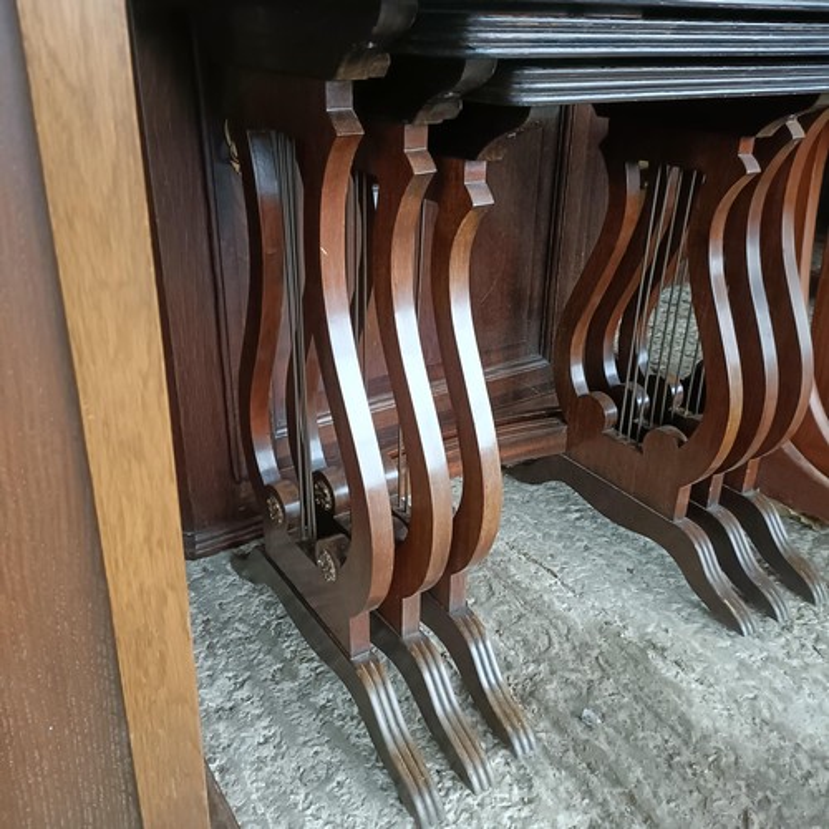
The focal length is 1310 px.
<question>Check whether the distance from the camera to the scrolled foot near (436,702) exceeds 1000 mm. Return a boolean.</question>
<answer>False</answer>
<question>Give the depth of the point at (294,531) relative to the camera.</question>
<answer>876 mm</answer>
<question>Give me the direct distance from the scrolled foot near (436,702) to the point at (294,531).</question>
<answer>150 mm</answer>
<question>Which lies at the greater depth: the point at (559,40) or the point at (640,496)?</question>
<answer>The point at (640,496)</answer>
<question>What is the distance between the camera and the point at (111,524)?</question>
<answer>598 mm</answer>
<question>how far apart the point at (111,524) and the point at (640,496)</question>
<answer>489 mm</answer>
